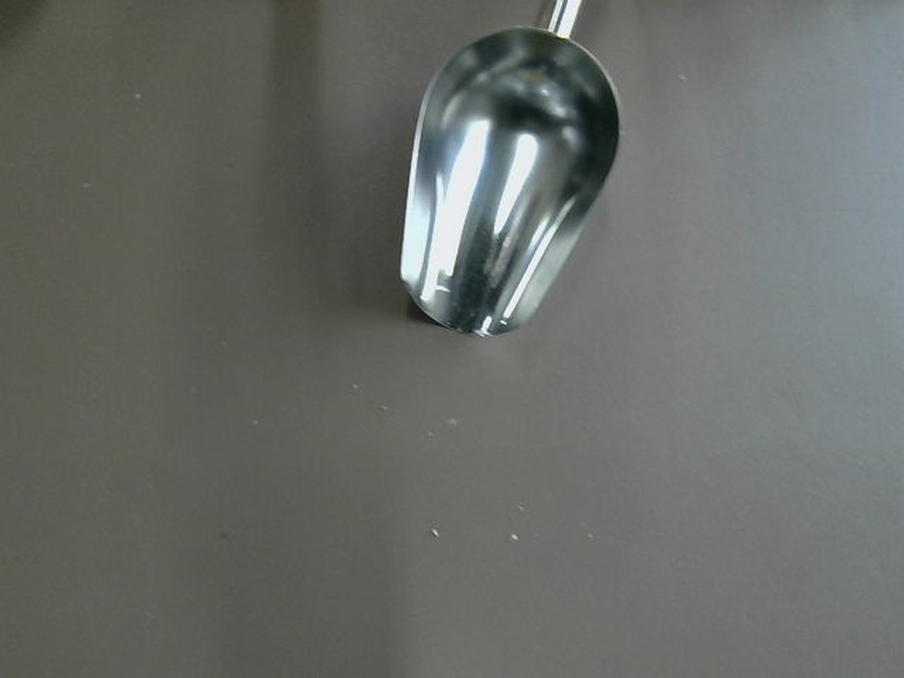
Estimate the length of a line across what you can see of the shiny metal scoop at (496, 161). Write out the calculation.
Physical size: about 9.5 cm
Edges: (413, 145), (602, 182)
Apparent size = sqrt((602 - 413)^2 + (182 - 145)^2) = 193 px
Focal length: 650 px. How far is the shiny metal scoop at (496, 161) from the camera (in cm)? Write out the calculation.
Depth = focal length * physical size / apparent size = 650 * 9.5 / 193 = 32.0 cm
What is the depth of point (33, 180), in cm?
35.4
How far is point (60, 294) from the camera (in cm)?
34.5
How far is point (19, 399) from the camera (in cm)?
33.7
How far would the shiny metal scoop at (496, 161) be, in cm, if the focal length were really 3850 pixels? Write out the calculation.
Depth = focal length * physical size / apparent size = 3850 * 9.5 / 193 = 189.5 cm
